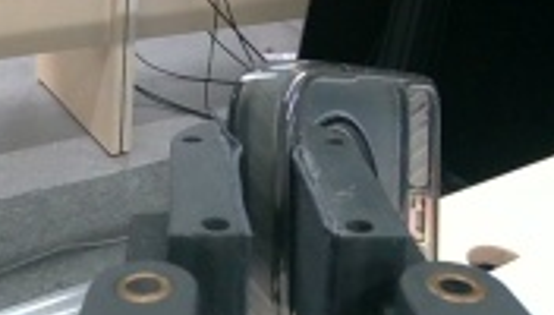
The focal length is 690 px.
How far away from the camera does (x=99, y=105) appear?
1.84m

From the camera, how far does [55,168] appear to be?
1.75 m

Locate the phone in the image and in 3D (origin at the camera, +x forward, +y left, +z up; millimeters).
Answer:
(354, 102), at (123, -13, 10)

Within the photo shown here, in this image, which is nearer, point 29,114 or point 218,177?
point 218,177

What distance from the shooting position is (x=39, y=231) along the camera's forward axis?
152.7 cm

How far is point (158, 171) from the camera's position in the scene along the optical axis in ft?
5.95

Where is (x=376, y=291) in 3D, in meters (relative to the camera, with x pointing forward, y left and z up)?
(0.083, -0.011, -0.016)

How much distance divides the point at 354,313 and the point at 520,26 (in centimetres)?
140.6

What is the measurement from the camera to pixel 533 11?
1.36m

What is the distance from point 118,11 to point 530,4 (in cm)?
91.1

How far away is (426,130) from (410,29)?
4.616 ft

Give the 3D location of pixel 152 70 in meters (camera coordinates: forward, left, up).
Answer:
(2.282, 0.425, 0.294)

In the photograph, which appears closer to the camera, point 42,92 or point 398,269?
point 398,269

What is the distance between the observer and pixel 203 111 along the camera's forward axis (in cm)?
212.7

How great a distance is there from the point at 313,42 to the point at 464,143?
40.1cm

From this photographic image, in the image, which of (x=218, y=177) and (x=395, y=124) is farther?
(x=395, y=124)

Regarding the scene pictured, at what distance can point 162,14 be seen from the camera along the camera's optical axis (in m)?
1.71

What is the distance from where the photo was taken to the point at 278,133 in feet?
0.36
